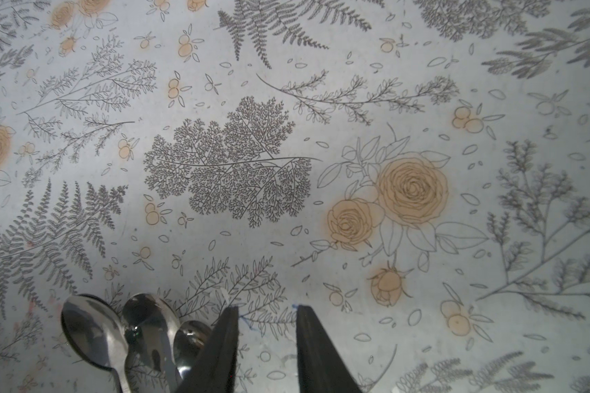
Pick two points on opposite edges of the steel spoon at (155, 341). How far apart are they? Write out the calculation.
Physical span: about 3.2 cm
Opposite edges: (139, 354), (180, 323)
Apparent span = sqrt((180 - 139)^2 + (354 - 323)^2) = 51 px
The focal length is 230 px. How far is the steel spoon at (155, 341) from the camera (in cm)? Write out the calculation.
Depth = focal length * physical span / apparent span = 230 * 3.2 / 51 = 14.4 cm
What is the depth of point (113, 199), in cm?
18.3
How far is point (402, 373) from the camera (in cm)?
12.5
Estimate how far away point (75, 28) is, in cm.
22.1
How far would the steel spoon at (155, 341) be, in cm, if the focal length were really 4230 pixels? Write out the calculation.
Depth = focal length * physical span / apparent span = 4230 * 3.2 / 51 = 265.4 cm
